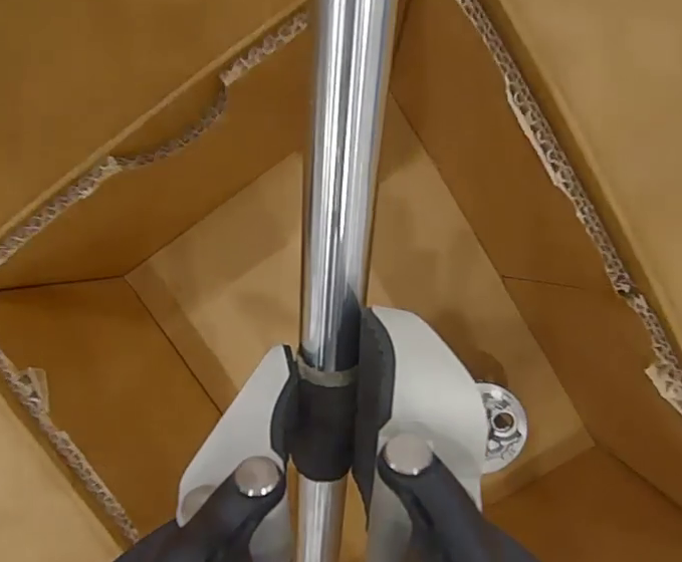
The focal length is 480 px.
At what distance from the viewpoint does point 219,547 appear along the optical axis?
0.070 meters

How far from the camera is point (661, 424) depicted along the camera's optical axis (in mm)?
212

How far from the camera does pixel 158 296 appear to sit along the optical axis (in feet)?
1.105

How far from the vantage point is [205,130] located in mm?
204

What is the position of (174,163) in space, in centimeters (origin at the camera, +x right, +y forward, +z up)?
(-7.4, 21.6, 5.0)

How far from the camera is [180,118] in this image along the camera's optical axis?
0.621ft

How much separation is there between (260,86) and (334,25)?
0.120m

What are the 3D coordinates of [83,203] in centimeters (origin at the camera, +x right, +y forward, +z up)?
(-10.4, 19.6, 3.0)

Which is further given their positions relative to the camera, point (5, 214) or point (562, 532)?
point (562, 532)

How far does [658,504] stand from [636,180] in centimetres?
20.2

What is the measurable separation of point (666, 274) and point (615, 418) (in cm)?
13.6

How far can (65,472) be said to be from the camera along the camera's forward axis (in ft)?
0.637

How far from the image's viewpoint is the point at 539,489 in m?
0.328

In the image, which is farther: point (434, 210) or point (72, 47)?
point (434, 210)

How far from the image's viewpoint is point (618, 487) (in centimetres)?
28.6

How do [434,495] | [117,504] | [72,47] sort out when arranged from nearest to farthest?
[434,495], [72,47], [117,504]

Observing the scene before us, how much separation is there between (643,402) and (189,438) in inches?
9.68

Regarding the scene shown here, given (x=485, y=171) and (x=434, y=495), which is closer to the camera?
(x=434, y=495)

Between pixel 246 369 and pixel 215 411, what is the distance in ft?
0.117

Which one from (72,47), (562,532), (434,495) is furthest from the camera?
(562,532)

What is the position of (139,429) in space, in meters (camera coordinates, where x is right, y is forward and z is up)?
(-0.106, 0.248, -0.079)

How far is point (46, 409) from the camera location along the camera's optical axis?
0.198 m

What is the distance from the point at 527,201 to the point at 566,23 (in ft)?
0.242
